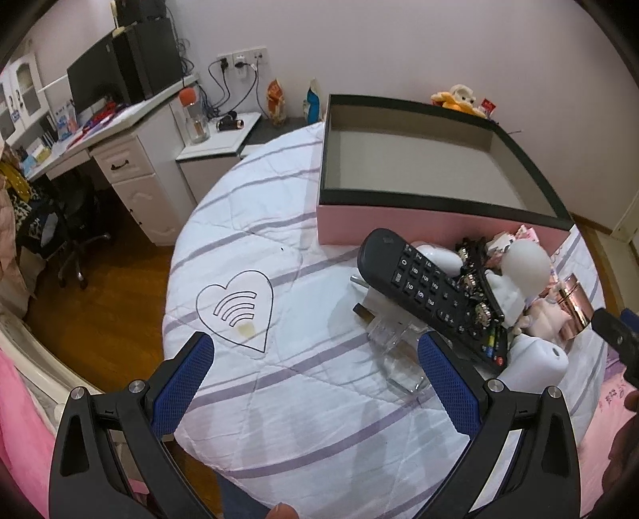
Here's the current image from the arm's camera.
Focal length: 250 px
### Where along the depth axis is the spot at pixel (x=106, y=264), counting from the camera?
112 centimetres

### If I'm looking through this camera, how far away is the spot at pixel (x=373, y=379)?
15 centimetres

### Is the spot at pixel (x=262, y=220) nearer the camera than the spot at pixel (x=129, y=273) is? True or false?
true

